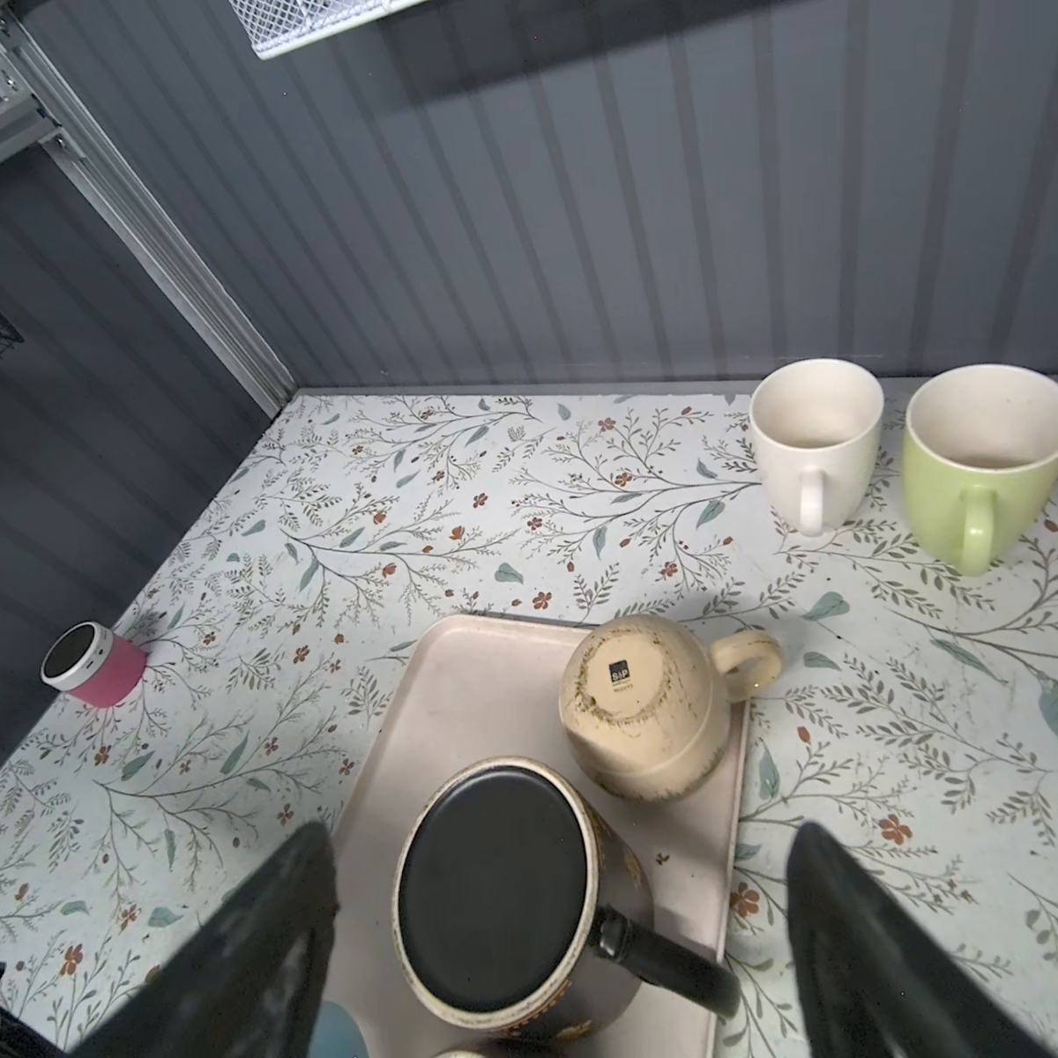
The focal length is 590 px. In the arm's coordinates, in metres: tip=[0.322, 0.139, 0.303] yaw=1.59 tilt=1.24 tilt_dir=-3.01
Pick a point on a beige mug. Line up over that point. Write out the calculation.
Beige mug: at (649, 707)
Spot straight below the gripper: (728, 1022)
Gap right in the picture: about -0.016 m
Gap up in the picture: about 0.118 m
Picture right, in the arm's axes = (cos(yaw), sin(yaw)) = (cos(1.59), sin(1.59)) = (-0.019, 1.000)
Picture up, in the arm's axes = (-sin(yaw), cos(yaw)) = (-1.000, -0.019)
Move = gap right * picture right + gap up * picture up = -0.016 * (-0.019, 1.000) + 0.118 * (-1.000, -0.019) = (-0.118, -0.018) m
Target = tip + move = (0.322, 0.139) + (-0.118, -0.018) = (0.204, 0.121) m
Distance to move = sqrt((-0.118)^2 + (-0.018)^2) = 0.119 m
Lined up already (within 0.02 m)? 0.119 >= 0.02, so no
